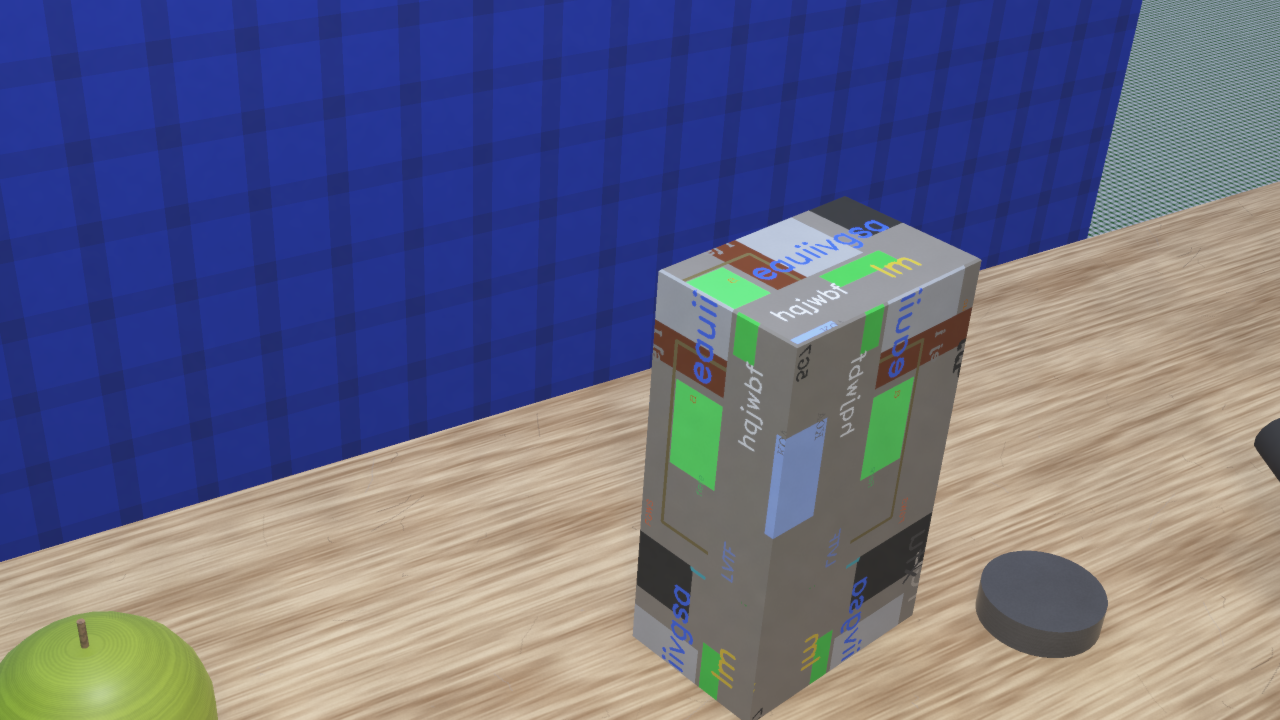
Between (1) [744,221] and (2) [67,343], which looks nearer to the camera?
(2) [67,343]

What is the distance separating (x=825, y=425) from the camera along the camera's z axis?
513 millimetres

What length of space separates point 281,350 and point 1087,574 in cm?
53.0

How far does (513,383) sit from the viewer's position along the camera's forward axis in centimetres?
108.1

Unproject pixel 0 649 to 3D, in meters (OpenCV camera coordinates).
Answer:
(-0.239, 0.108, 0.579)

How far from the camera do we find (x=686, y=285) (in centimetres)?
51.1

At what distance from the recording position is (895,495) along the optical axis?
569 mm

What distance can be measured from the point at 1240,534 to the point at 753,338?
30.8 centimetres

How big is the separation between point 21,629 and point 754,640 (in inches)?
10.96

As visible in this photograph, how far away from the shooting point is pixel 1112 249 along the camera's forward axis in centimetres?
91.4

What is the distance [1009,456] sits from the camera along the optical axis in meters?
0.725

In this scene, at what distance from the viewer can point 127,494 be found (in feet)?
3.114

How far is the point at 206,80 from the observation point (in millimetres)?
850

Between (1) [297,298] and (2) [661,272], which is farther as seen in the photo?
(1) [297,298]

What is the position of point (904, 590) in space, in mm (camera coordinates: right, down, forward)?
(104, 90, 609)

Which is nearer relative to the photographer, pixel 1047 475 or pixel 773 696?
pixel 773 696

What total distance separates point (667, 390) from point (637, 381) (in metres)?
0.226
